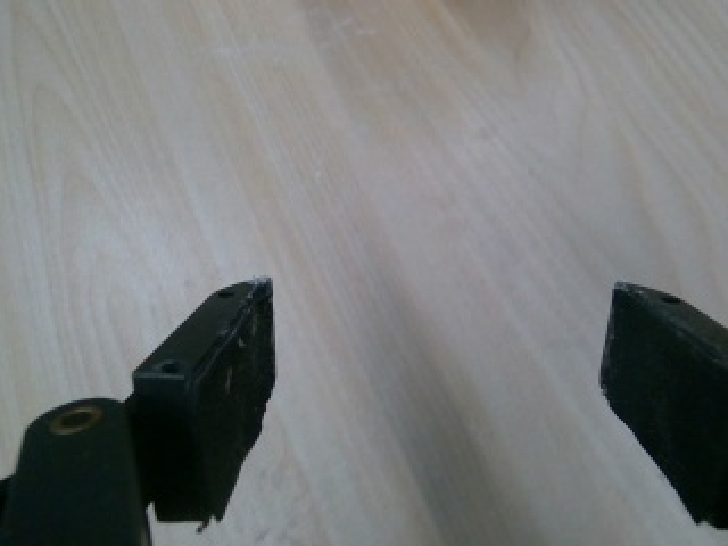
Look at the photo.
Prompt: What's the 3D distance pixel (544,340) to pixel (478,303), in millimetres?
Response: ~24 millimetres

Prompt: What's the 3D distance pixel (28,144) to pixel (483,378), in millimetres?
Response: ~194 millimetres

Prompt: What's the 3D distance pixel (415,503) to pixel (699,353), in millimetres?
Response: ~105 millimetres

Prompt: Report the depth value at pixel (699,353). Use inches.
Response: ~2.7 inches

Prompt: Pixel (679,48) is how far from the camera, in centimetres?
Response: ~18.5 centimetres

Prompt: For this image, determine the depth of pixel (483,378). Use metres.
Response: ~0.158 metres

